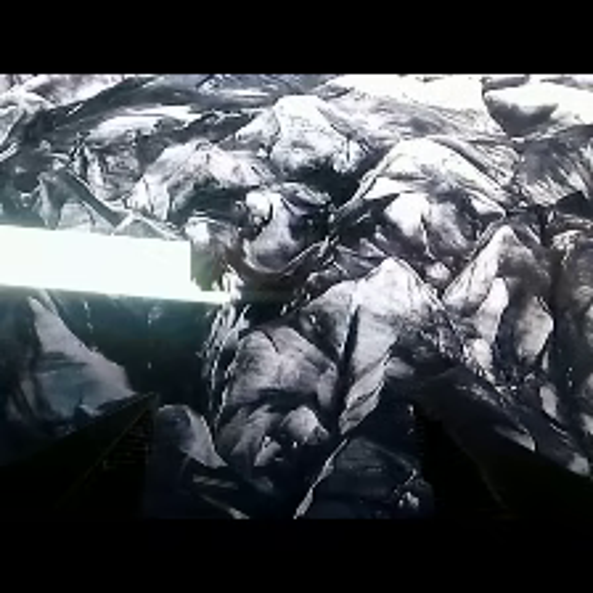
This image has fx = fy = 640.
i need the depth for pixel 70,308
34.8 cm
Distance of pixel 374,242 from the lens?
34.3 cm
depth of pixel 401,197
33.8 cm
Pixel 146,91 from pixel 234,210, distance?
7.5 cm
